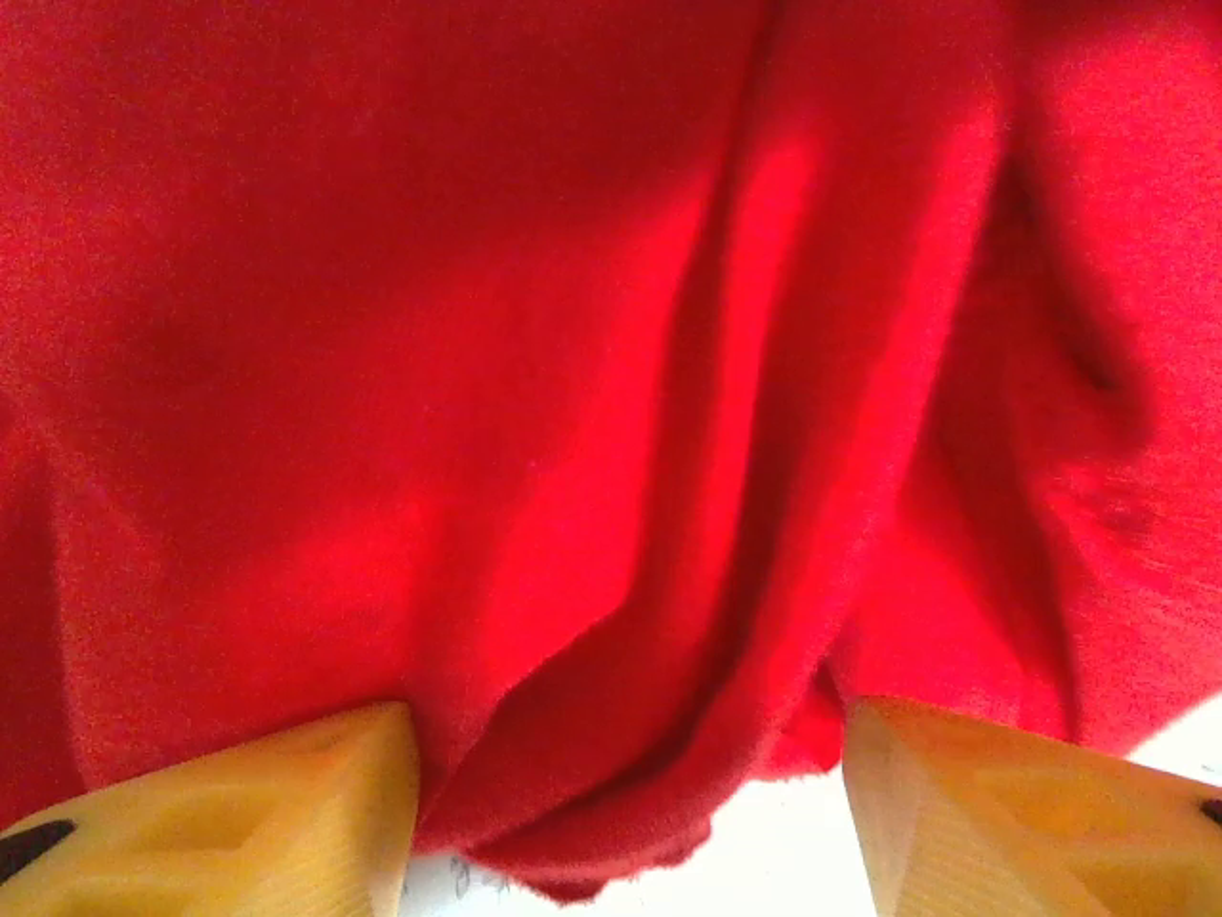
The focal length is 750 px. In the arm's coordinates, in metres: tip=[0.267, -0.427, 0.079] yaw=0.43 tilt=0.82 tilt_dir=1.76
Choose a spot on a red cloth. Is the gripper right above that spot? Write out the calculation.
Red cloth: pixel (363, 428)
Spot straight below the gripper: (631, 732)
Error right in the picture ≈ -0.034 m
Error up in the picture ≈ 0.033 m
Picture right, in the arm's axes = (cos(yaw), sin(yaw)) = (cos(0.43), sin(0.43)) = (0.909, 0.417)
Picture up, in the arm's axes = (-sin(yaw), cos(yaw)) = (-0.417, 0.909)
Move = error right × picture right + error up × picture up = -0.034 × (0.909, 0.417) + 0.033 × (-0.417, 0.909) = (-0.045, 0.016) m
New position = tip + move = (0.267, -0.427) + (-0.045, 0.016) = (0.222, -0.411) m
Distance to move = √((-0.045)² + 0.016²) = 0.048 m
Lined up (within 0.02 m)? 0.048 ≥ 0.02, so no
